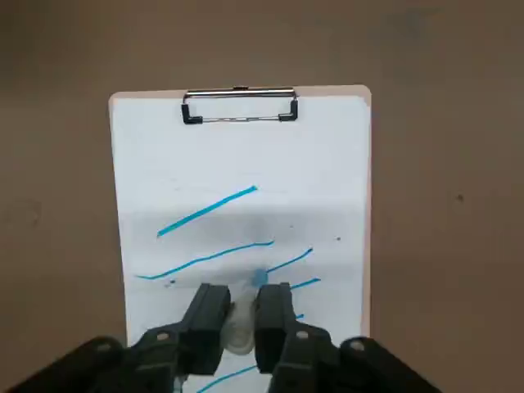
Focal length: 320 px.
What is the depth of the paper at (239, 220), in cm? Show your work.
True size ≈ 21.7 cm
Edges: (119, 220), (365, 220)
Size in the image = 365 - 119 = 246 px
Distance from the camera = focal length * true size / size in the image = 320 * 21.7 / 246 = 28.2 cm
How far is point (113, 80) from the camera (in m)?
0.263
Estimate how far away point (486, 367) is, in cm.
30.4
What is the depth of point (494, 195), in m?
0.285
